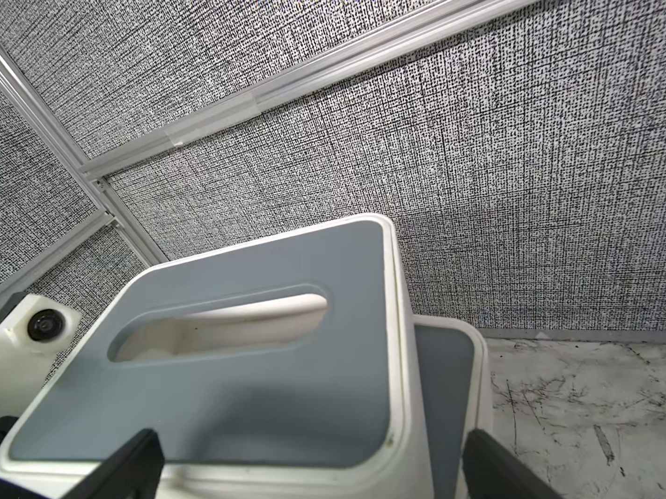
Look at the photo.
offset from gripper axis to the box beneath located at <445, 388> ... 2.4 in to the right, 0.9 in down
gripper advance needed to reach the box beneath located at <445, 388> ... 1.8 in
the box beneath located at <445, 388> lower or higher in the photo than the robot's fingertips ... higher
